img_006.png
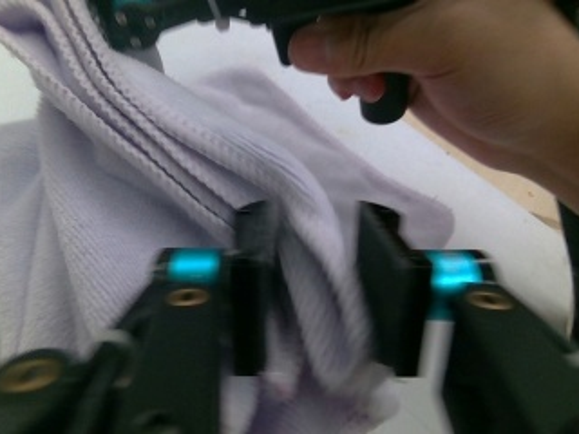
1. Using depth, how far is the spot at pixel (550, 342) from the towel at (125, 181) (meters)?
0.114 m.
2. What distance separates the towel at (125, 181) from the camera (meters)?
0.121 m.
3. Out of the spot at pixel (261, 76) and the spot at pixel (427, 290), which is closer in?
The spot at pixel (427, 290).
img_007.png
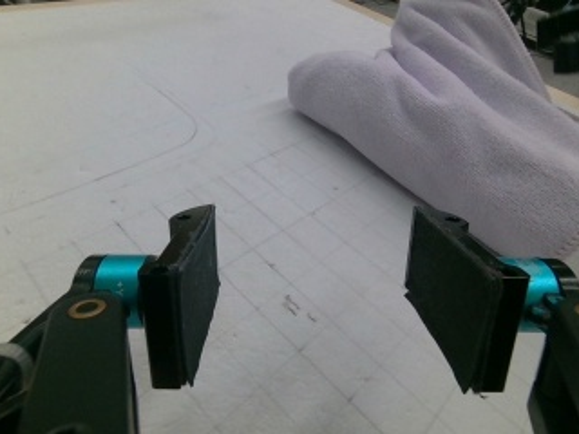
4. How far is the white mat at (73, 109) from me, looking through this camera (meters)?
0.229 m.
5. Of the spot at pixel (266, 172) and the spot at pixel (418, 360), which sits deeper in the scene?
The spot at pixel (266, 172).
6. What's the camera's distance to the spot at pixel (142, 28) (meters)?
0.335 m.
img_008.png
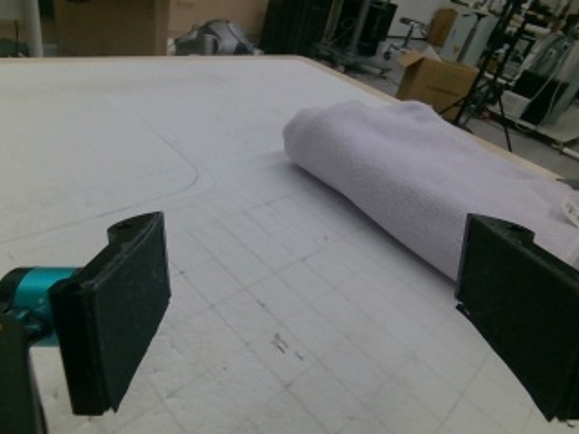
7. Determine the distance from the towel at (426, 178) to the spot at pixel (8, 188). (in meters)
0.235 m.
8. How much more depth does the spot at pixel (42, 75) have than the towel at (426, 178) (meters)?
0.080 m.
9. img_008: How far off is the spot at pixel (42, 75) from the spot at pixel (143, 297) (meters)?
0.330 m.
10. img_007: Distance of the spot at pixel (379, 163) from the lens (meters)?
0.237 m.
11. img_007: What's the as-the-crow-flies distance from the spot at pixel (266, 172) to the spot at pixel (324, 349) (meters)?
0.107 m.
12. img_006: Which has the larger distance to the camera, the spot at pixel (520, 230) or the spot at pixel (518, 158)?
The spot at pixel (520, 230).
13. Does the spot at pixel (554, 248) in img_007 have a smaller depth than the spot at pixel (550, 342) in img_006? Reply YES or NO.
NO.
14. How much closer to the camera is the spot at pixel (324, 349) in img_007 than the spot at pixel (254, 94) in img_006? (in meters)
0.123 m.
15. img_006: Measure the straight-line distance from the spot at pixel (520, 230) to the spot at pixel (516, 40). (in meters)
0.204 m.
